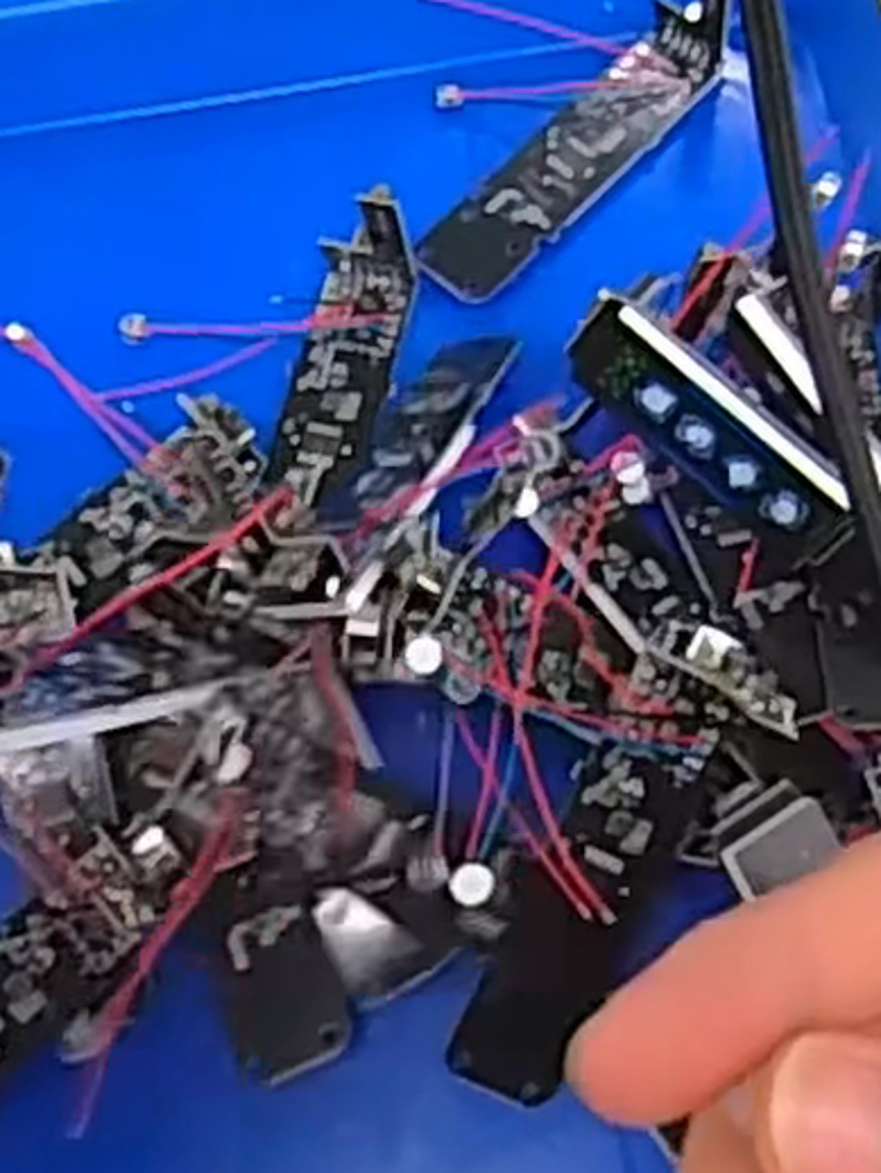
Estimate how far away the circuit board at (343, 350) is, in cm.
30.9
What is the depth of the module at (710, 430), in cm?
26.2
